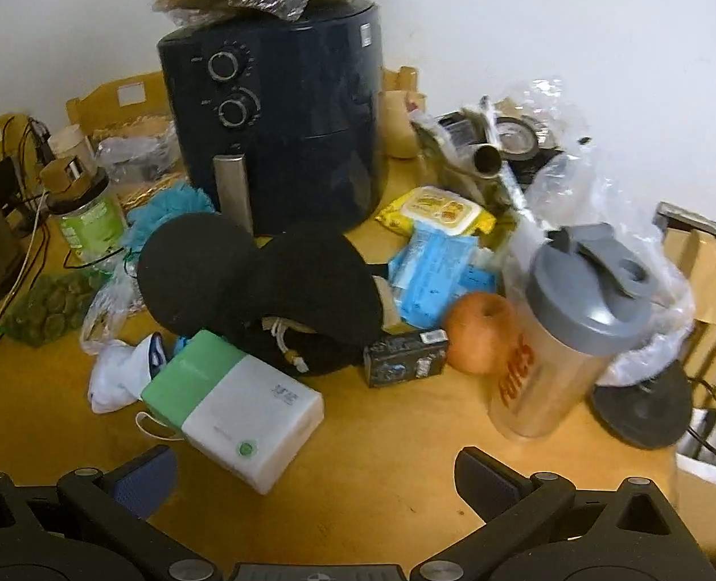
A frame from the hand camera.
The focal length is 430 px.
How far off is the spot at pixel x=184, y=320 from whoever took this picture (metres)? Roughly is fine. 0.36 m
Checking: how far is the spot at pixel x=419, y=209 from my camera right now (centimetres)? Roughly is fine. 51 cm
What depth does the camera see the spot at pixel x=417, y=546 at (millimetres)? 278 mm
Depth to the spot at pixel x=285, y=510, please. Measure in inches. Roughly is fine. 12 in
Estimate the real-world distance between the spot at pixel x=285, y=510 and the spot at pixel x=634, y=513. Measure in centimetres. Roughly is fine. 28 cm
